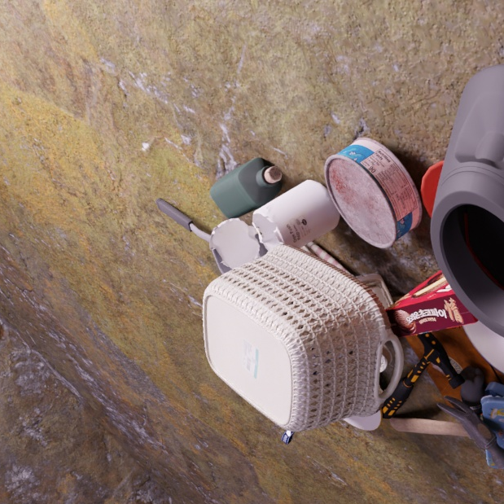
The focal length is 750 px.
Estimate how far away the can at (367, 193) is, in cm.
90.6
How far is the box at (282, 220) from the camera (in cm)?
101.7
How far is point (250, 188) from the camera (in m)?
1.03
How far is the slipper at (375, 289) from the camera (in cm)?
113.8
